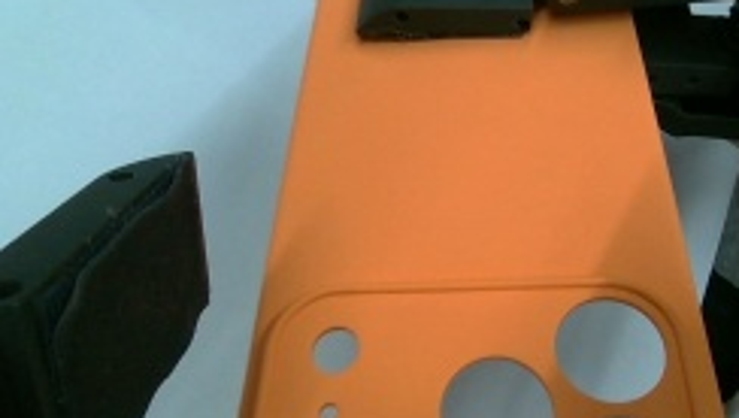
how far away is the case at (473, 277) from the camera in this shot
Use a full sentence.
Along the camera's viewing axis, the case at (473, 277) is 111 millimeters out.
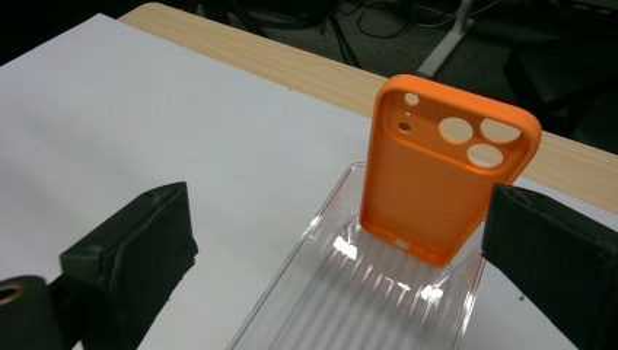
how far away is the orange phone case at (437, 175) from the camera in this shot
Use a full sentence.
Along the camera's viewing axis, the orange phone case at (437, 175) is 186 millimeters out.
